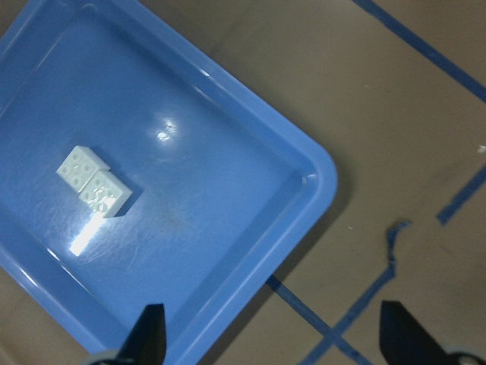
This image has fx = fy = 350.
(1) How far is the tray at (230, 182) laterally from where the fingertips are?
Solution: 25 mm left.
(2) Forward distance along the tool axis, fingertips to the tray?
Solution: 168 mm.
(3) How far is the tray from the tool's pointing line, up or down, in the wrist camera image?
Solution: 39 mm up.
